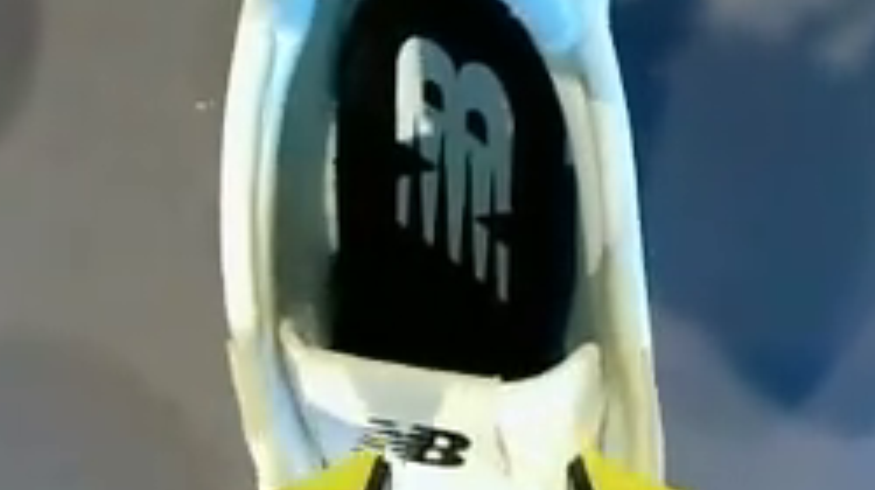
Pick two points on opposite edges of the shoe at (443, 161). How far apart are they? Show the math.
Real size ≈ 7.0 cm
Endpoints: (222, 185), (626, 143)
Apparent size = √((626 - 222)² + (185 - 143)²) = 406 px
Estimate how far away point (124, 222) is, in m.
0.205
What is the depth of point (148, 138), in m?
0.201
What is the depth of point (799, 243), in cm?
21.9
